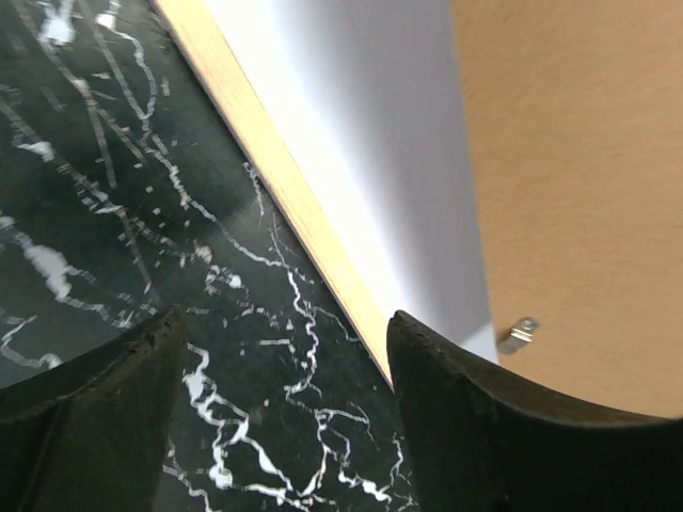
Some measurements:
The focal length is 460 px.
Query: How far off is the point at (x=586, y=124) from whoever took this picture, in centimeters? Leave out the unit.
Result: 14.5
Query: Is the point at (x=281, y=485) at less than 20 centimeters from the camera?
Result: No
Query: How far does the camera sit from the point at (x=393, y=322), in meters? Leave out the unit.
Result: 0.148
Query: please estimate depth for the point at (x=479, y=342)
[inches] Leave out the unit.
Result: 12.3
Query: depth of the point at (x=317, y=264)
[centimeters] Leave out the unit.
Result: 23.2
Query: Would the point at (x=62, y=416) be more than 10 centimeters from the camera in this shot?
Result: No
